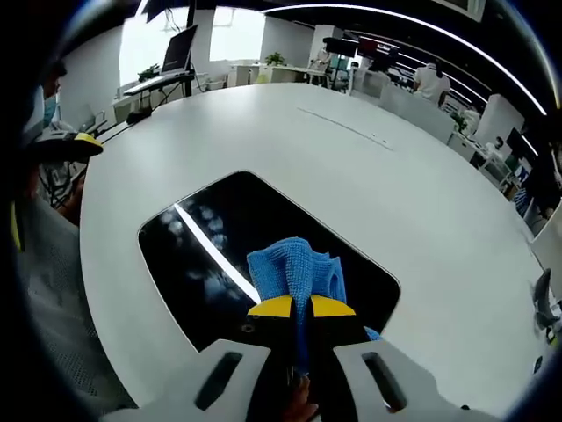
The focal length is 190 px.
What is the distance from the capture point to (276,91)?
0.656m

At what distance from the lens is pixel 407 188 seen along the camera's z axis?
0.262m

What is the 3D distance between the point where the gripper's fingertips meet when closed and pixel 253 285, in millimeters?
40

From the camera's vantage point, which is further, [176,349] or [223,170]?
[223,170]

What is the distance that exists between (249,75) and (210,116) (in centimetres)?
401.9

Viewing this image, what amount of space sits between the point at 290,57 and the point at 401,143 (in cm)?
477.6

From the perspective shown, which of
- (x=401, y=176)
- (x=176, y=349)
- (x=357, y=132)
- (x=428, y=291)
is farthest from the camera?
(x=357, y=132)

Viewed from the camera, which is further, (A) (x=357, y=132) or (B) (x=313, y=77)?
(B) (x=313, y=77)

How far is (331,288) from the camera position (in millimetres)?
116

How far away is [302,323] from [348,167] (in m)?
0.242

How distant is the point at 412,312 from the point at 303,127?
0.383 m

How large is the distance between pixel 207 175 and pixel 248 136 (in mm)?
130

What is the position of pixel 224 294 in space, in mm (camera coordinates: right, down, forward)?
(-50, 60, 123)

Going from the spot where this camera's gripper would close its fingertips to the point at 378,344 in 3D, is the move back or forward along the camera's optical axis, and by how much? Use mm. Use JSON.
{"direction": "back", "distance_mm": 73}

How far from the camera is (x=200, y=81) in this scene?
2.809 meters

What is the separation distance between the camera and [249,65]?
113.95 inches

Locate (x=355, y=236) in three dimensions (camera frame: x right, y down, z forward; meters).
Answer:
(0.065, 0.023, 0.180)

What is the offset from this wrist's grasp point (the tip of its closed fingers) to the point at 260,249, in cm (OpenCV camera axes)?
(-3.7, -2.5, 2.7)

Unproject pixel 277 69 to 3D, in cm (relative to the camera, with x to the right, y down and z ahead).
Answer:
(-24.6, -277.6, 275.0)

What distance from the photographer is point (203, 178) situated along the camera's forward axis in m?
0.216

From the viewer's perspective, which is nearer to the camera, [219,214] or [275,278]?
[275,278]

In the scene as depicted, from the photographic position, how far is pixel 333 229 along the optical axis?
0.601ft

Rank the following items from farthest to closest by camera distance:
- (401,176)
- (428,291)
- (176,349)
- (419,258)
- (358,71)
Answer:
(358,71)
(401,176)
(419,258)
(428,291)
(176,349)

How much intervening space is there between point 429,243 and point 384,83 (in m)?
1.983

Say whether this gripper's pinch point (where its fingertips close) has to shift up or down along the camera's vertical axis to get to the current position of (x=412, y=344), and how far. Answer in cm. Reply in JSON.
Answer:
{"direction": "down", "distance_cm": 5.6}

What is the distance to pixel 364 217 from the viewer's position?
0.661 ft

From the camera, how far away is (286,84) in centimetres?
84.9
